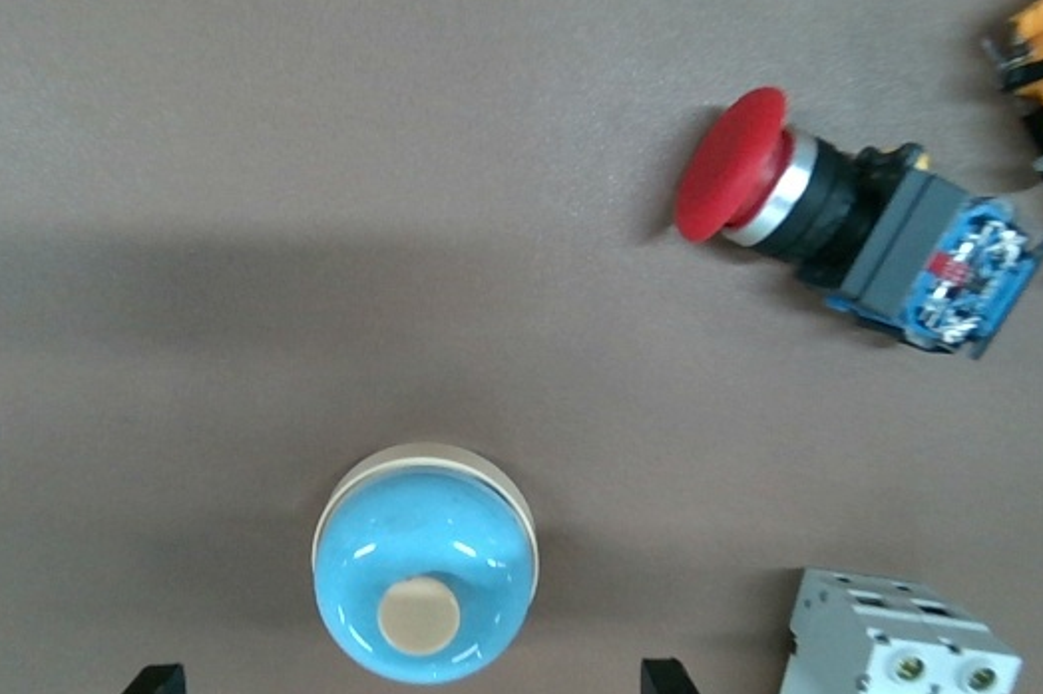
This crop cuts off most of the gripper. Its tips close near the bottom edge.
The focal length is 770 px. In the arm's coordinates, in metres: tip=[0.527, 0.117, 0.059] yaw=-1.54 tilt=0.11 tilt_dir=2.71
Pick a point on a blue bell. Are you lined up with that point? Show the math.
Blue bell: at (422, 563)
Going straight down, the gripper lands at: (423, 620)
Gap right in the picture ≈ -0.001 m
Gap up in the picture ≈ 0.013 m
Picture right, in the arm's axes = (cos(yaw), sin(yaw)) = (cos(-1.54), sin(-1.54)) = (0.031, -1.000)
Picture up, in the arm's axes = (-sin(yaw), cos(yaw)) = (1.000, 0.031)
Move = gap right × picture right + gap up × picture up = -0.001 × (0.031, -1.000) + 0.013 × (1.000, 0.031) = (0.013, 0.001) m
Goal = tip + move = (0.527, 0.117) + (0.013, 0.001) = (0.540, 0.118) m
Distance to move = √(0.013² + 0.001²) = 0.013 m
Lined up (within 0.02 m)? 0.013 < 0.02, so yes
